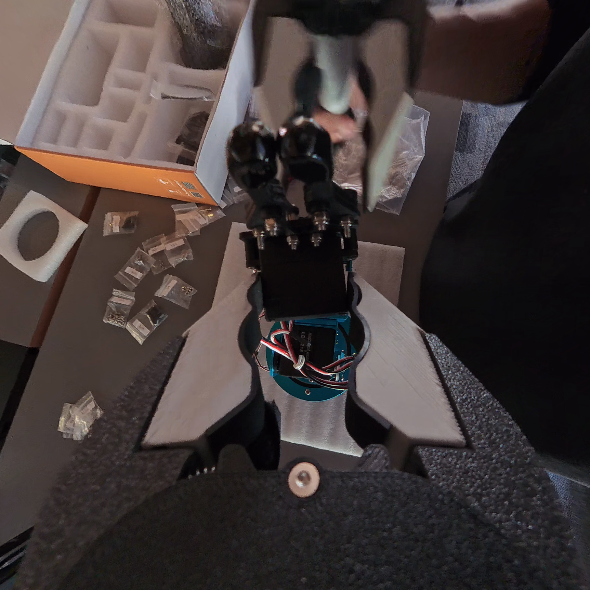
Input: I'd like the distance from the camera to the worktop at (x=97, y=364).
Output: It's 45 cm away.
Input: I'd like the distance from the camera to the point at (x=481, y=31).
Output: It's 26 cm away.
Input: I'd like the distance from the camera to the open orange box at (x=129, y=175).
Output: It's 43 cm away.
Input: I'd like the distance from the camera to the point at (x=352, y=442).
Output: It's 38 cm away.
Input: I'd like the distance from the camera to the point at (x=336, y=275).
Output: It's 13 cm away.
Input: I'd like the distance from the camera to the point at (x=558, y=421).
Output: It's 18 cm away.
Input: Compare the depth of the point at (x=325, y=242) and the point at (x=438, y=448). Which is farther?
Output: The point at (x=325, y=242), by depth.
